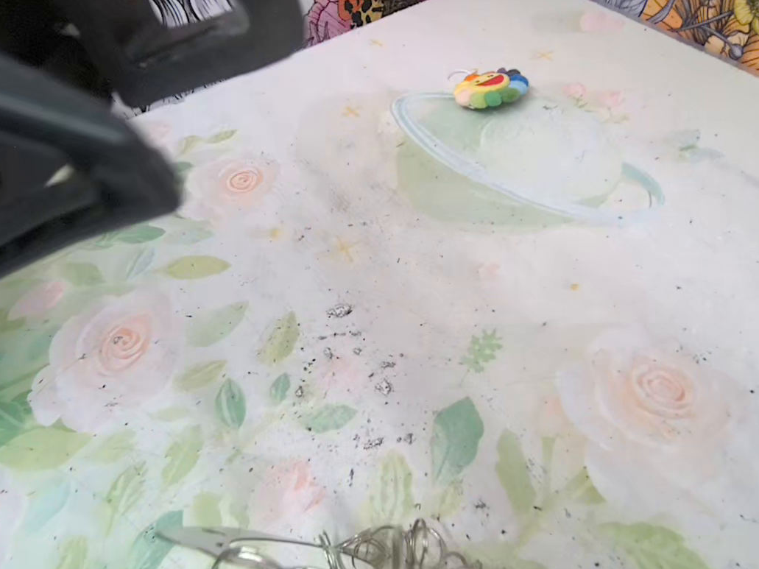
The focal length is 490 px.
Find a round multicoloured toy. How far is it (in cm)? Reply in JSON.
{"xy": [490, 88], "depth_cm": 47.3}
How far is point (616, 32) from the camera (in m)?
0.55
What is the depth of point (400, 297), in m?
0.36
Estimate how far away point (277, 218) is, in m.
0.42
